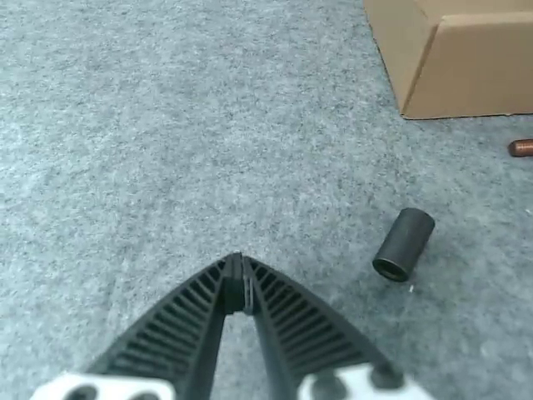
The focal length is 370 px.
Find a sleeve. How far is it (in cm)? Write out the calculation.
Position in the image: (404, 243)
Opposite edges: (386, 278), (420, 210)
Apparent size = √((420 - 386)² + (278 - 210)²) = 76 px
Real size ≈ 3.7 cm
Depth = focal length · real size / apparent size = 370 · 3.7 / 76 = 18.0 cm
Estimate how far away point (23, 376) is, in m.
0.167
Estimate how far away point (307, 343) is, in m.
0.087
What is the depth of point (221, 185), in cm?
21.6
